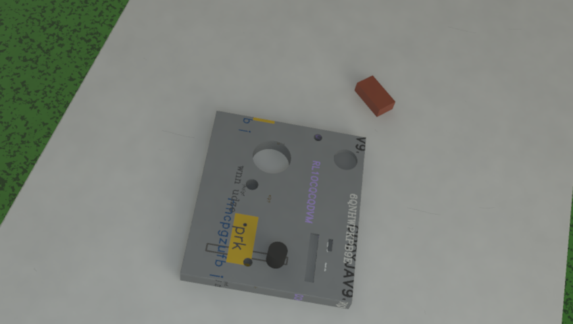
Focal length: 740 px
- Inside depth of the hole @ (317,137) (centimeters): 1.0
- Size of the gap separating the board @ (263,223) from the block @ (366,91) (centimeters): 4.7
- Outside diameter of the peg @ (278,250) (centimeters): 2.0
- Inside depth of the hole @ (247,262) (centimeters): 1.4
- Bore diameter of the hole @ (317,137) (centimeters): 1.0
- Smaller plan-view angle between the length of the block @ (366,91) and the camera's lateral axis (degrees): 56
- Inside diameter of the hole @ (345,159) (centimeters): 2.8
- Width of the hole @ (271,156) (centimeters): 4.4
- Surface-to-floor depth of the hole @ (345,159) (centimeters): 0.7
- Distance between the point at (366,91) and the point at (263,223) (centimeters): 22.8
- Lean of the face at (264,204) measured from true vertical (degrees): 90
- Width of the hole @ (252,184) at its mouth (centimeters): 1.4
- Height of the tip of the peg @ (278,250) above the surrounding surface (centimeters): 2.3
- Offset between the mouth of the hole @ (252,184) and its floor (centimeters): 1.3
